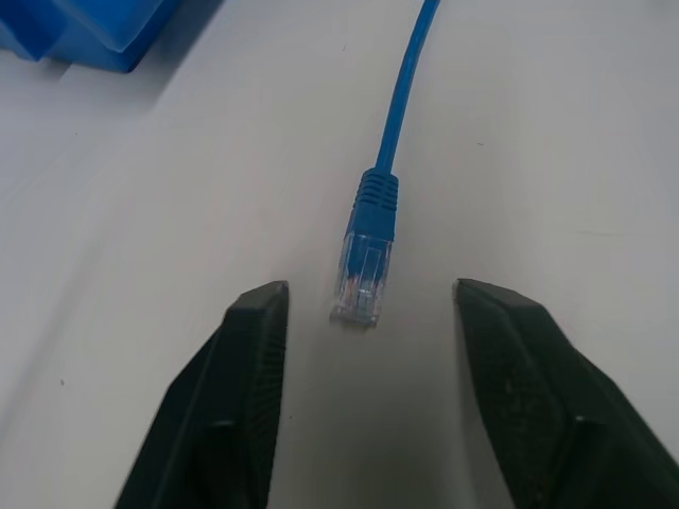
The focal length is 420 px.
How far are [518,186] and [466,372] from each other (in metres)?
0.057

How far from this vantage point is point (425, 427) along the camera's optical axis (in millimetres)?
94

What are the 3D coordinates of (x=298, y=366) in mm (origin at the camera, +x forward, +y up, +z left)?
(105, -28, 10)

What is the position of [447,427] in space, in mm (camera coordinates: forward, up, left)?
(93, -39, -24)

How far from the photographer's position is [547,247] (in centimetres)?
11.1

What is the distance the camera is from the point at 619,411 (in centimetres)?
6.4

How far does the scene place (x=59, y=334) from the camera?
122 millimetres

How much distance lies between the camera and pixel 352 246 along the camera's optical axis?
0.108 m

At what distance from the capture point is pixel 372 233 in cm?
10.9

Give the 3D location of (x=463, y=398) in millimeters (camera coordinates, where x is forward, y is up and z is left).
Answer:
(96, -33, -28)

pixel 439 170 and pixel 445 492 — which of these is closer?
pixel 445 492

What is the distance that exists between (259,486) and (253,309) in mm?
33

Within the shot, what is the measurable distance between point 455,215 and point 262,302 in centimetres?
5.9

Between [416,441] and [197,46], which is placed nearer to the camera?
[416,441]

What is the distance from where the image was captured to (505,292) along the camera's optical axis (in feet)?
0.321

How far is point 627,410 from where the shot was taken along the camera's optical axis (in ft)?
0.212

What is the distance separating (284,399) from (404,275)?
0.044 meters

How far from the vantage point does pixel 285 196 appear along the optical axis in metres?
0.128

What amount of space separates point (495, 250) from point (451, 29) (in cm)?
8.5

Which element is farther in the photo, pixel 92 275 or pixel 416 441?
pixel 92 275
